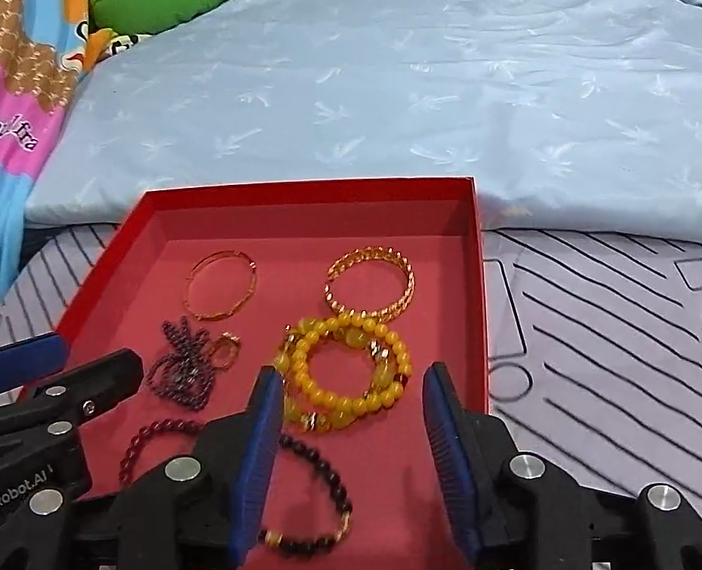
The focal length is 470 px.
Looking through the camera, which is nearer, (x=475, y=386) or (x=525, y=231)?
(x=475, y=386)

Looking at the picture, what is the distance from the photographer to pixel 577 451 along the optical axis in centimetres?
19.5

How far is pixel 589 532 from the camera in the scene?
0.196ft

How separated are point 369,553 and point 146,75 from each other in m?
0.626

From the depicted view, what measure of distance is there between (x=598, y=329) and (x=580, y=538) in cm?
20.9

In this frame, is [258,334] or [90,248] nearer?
[258,334]

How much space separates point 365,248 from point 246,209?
0.292 ft

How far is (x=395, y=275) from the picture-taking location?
0.292 metres

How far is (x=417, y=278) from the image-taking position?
0.288 m

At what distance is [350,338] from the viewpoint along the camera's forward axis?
0.259 metres

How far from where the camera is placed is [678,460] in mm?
178

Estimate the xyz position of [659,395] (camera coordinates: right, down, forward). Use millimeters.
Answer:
(163, 60, 204)

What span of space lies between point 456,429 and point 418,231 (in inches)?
8.92

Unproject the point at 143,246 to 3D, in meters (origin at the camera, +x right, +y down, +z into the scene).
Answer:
(-0.153, -0.027, 0.320)

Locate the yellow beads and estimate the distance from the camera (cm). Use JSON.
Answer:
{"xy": [349, 399], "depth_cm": 22.2}

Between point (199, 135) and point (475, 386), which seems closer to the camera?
point (475, 386)

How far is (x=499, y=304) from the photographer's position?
26.5 cm

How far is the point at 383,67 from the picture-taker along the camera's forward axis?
1.461 feet
